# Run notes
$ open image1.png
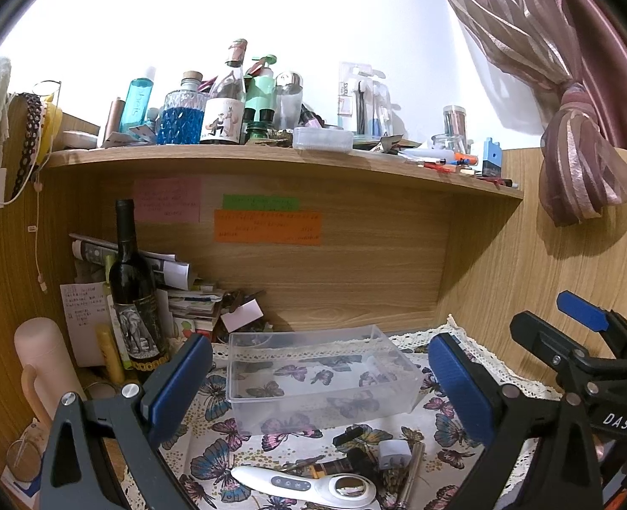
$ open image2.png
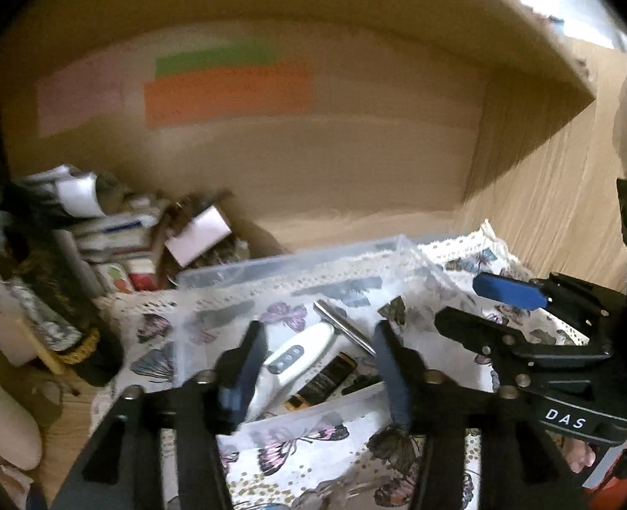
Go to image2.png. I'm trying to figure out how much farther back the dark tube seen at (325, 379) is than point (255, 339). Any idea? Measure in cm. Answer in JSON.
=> {"answer_cm": 11.4}
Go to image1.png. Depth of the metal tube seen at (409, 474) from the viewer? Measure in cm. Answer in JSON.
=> {"answer_cm": 20.9}
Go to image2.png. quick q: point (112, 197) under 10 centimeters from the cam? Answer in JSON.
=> {"answer": false}
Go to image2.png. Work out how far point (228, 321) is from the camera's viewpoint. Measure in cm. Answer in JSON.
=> {"answer_cm": 27.7}
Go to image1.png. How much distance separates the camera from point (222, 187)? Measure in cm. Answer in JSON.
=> {"answer_cm": 45.7}
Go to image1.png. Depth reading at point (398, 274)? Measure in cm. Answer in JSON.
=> {"answer_cm": 57.3}
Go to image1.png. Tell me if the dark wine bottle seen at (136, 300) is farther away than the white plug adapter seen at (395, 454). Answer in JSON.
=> {"answer": true}
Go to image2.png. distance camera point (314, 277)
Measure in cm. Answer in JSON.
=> {"answer_cm": 33.8}
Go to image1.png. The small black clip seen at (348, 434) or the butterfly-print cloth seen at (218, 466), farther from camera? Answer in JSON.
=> {"answer": "small black clip"}
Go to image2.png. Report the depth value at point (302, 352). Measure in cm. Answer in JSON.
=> {"answer_cm": 22.9}
